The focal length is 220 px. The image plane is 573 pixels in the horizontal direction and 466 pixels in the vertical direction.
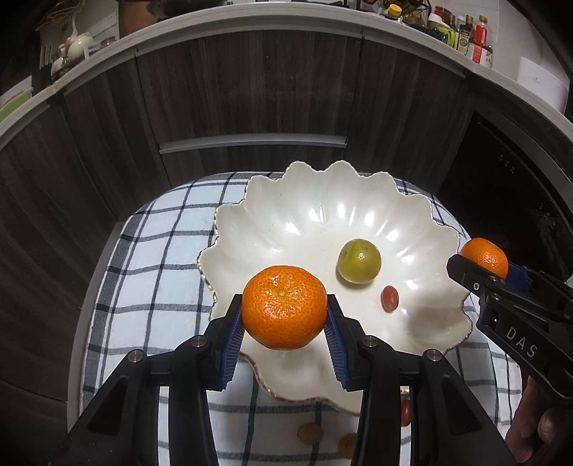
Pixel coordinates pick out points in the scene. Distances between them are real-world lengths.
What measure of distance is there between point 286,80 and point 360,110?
218 millimetres

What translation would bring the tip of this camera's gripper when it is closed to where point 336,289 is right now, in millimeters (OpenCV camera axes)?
(57, 14, 103)

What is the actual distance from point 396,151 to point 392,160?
38 mm

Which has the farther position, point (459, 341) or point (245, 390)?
point (245, 390)

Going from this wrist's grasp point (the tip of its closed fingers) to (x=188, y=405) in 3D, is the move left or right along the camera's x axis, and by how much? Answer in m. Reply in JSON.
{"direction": "left", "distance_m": 0.025}

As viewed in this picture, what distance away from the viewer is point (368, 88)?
44.4 centimetres

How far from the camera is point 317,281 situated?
0.353 ft

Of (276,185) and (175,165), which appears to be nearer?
(276,185)

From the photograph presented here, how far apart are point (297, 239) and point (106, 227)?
0.931 m

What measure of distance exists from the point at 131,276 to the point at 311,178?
10.57 inches

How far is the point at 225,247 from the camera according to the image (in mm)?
213

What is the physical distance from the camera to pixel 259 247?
25.3cm

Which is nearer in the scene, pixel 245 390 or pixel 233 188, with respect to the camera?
pixel 245 390

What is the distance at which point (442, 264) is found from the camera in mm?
210

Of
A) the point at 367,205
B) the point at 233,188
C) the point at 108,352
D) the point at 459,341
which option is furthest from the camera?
the point at 233,188

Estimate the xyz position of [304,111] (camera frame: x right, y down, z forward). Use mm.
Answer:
(55, -357, 513)

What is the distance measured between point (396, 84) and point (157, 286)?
691mm

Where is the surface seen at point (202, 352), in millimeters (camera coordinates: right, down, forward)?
(-28, 38, 66)

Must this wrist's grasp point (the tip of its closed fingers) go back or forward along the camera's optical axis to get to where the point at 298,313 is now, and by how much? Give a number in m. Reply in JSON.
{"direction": "back", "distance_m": 0.041}

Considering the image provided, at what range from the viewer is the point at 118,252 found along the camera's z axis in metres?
0.249

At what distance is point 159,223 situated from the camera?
0.290 m

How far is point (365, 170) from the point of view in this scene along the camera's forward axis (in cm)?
66.4

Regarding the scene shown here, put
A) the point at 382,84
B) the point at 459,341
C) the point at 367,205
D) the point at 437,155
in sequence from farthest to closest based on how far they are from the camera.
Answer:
the point at 437,155
the point at 382,84
the point at 367,205
the point at 459,341

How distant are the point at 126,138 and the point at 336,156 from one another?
2.225ft

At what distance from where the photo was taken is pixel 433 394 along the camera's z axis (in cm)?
4.2

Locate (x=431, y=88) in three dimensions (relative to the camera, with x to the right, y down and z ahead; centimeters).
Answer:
(42.3, -44.7, 40.2)

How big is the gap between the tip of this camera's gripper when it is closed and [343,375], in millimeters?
71
